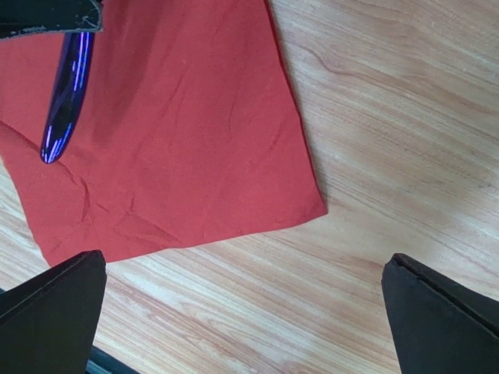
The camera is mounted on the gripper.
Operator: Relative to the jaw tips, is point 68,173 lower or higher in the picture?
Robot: higher
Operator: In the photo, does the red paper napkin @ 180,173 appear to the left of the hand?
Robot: yes
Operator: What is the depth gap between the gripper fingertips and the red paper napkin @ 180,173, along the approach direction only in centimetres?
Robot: 11.0 cm
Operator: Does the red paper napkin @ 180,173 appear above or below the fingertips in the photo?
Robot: above
